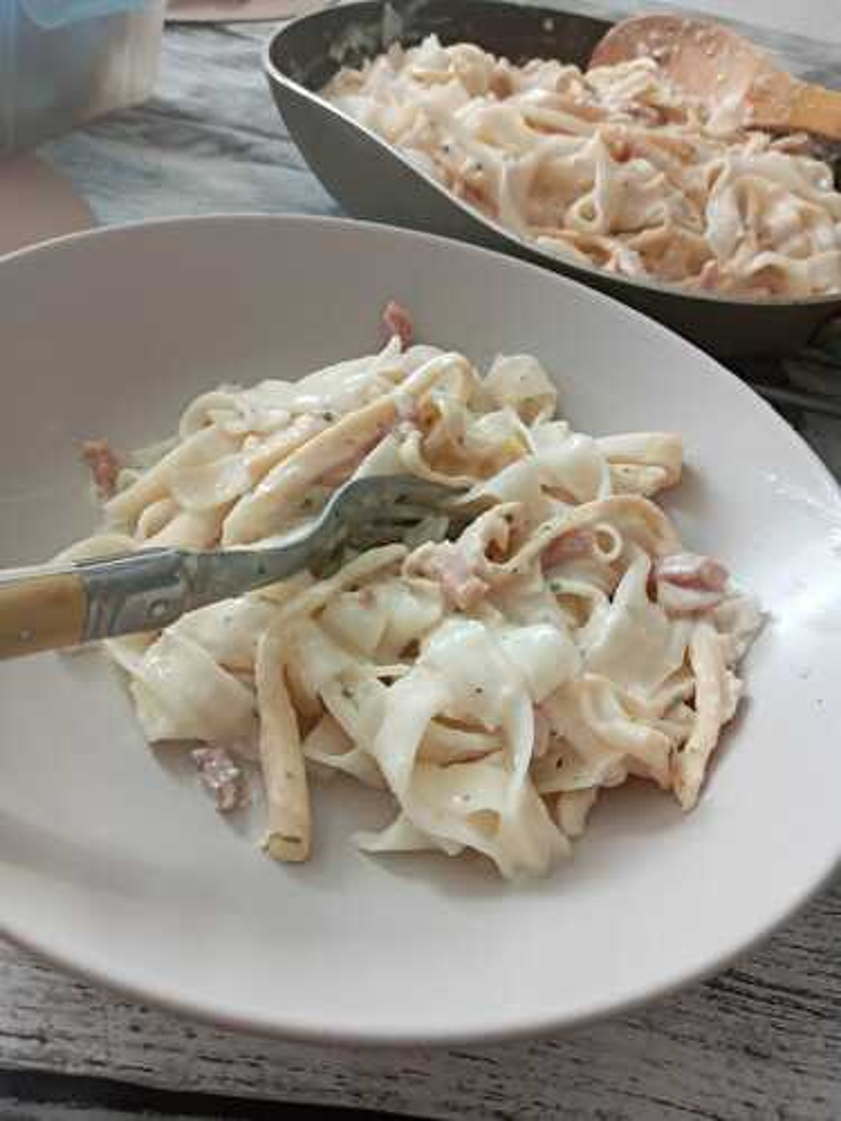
width of the tagliatelle pasta at (x=433, y=613), in cm? Leave out the unit.
Answer: 17.4
How long is the bacon piece at (x=449, y=572) please, in cm? Leave out the unit.
Answer: 2.1
The bacon piece at (x=449, y=572) width, in cm? Leave out the unit.
Answer: 1.1
